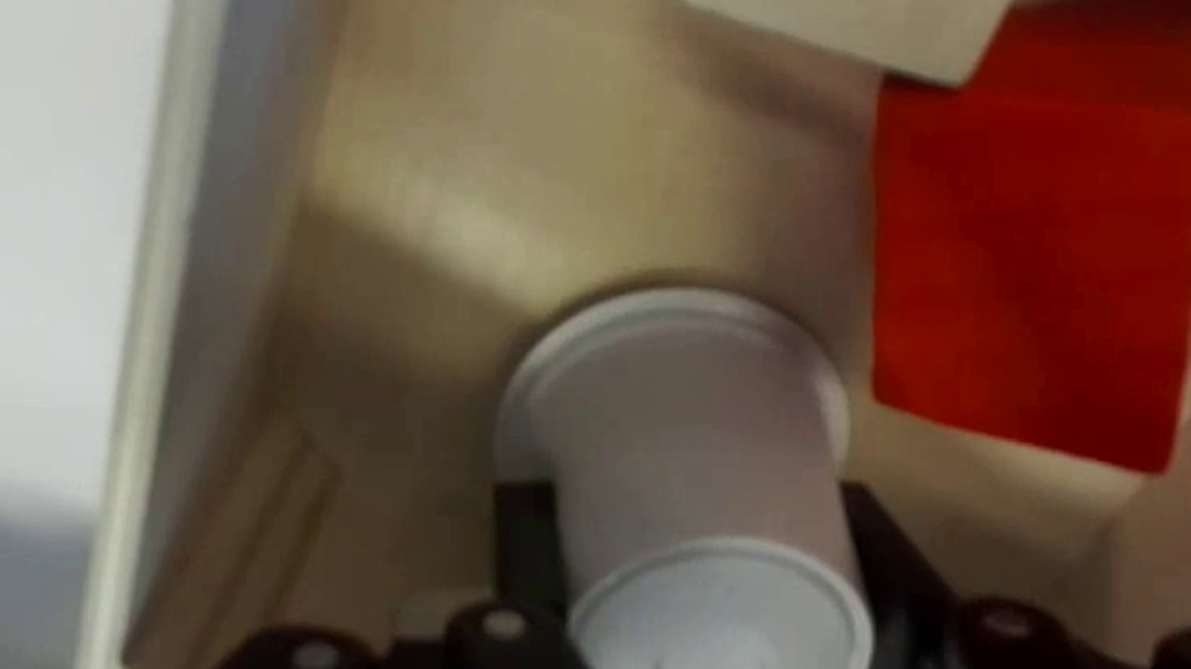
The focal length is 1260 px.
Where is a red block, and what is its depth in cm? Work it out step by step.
Position in the image: (1045, 167)
Edges: (1001, 436), (1070, 4)
Apparent span = √((1070 − 1001)² + (436 − 4)²) = 437 px
Physical span ≈ 5.0 cm
Depth = focal length × physical span ÷ apparent span = 1260 × 5.0 ÷ 437 = 14.4 cm
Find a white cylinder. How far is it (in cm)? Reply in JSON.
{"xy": [678, 408], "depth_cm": 16.1}
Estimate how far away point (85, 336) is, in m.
0.198
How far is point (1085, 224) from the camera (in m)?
0.136
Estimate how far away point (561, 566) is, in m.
0.152
